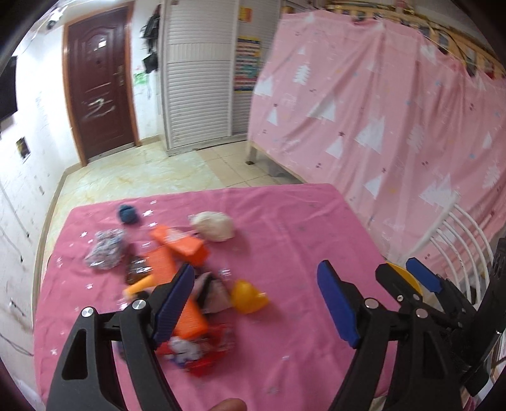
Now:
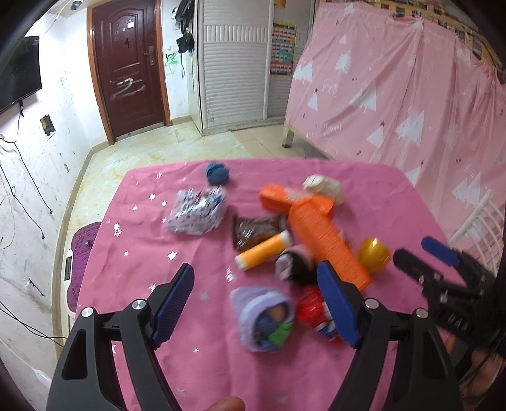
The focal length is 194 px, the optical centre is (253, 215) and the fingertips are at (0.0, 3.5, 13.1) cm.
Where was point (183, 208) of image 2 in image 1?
[96, 247]
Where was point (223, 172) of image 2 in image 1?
[129, 213]
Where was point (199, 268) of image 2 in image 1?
[104, 297]
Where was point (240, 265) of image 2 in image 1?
[123, 298]
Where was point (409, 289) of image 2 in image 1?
[307, 328]
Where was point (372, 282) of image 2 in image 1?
[244, 323]
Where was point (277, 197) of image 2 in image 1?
[161, 237]
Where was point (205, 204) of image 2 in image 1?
[109, 244]
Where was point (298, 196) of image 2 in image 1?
[173, 237]
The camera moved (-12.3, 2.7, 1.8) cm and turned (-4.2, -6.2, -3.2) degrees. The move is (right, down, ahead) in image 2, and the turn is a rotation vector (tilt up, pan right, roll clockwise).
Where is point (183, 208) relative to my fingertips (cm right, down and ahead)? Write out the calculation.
In image 1: (96, 247)
Lens distortion: too large to triangulate
Estimated depth ≈ 22.0 cm
Right of the camera ≈ -8.3 cm
Down from the camera ≈ -0.8 cm
From the fingertips = (right, down, depth) - fingertips = (-8.3, -0.8, 22.0) - (0.0, 3.5, 13.1) = (-8.3, -4.3, 8.9) cm
If I closed now, would that point be between the fingertips? no
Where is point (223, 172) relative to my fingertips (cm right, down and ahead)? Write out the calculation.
In image 1: (129, 213)
Lens distortion: too large to triangulate
Estimated depth ≈ 26.4 cm
Right of the camera ≈ -4.2 cm
Down from the camera ≈ -6.0 cm
From the fingertips = (right, down, depth) - fingertips = (-4.2, -6.0, 26.4) - (0.0, 3.5, 13.1) = (-4.2, -9.5, 13.3) cm
If I closed now, would that point be between the fingertips? no
